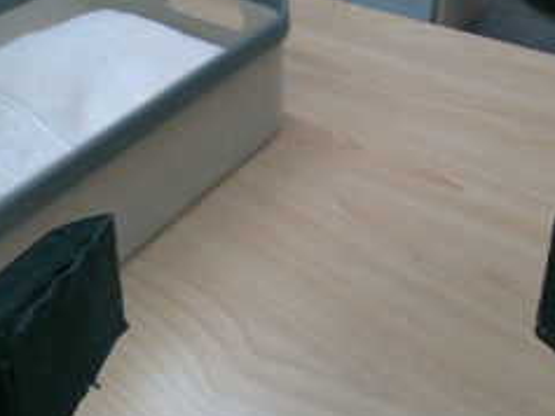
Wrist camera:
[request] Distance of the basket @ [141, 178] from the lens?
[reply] 261 mm
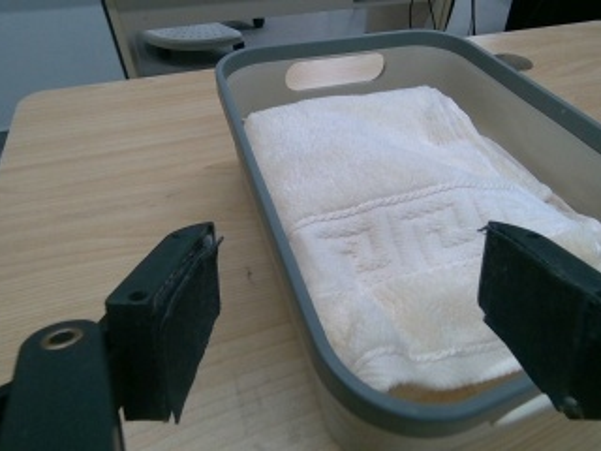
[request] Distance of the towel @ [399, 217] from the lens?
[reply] 208 mm
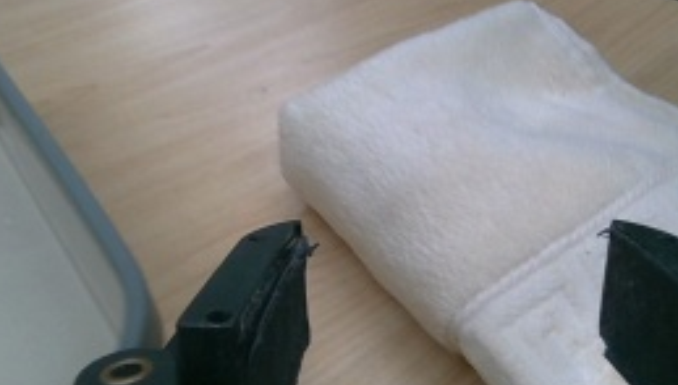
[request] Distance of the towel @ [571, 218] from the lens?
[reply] 191 mm
